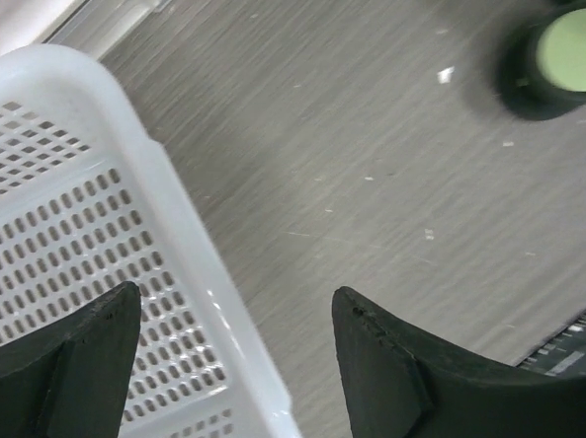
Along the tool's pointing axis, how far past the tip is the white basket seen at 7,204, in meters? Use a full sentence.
The remaining forward travel before the fingers are even with the white basket seen at 7,204 is 0.12 m.
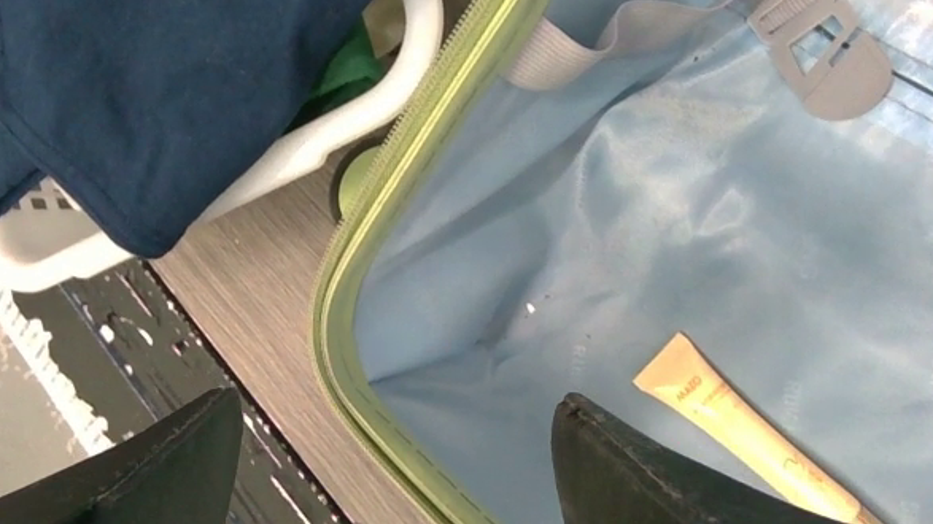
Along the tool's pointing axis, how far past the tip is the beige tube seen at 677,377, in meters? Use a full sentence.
The remaining forward travel before the fingers are even with the beige tube seen at 677,377 is 0.09 m.
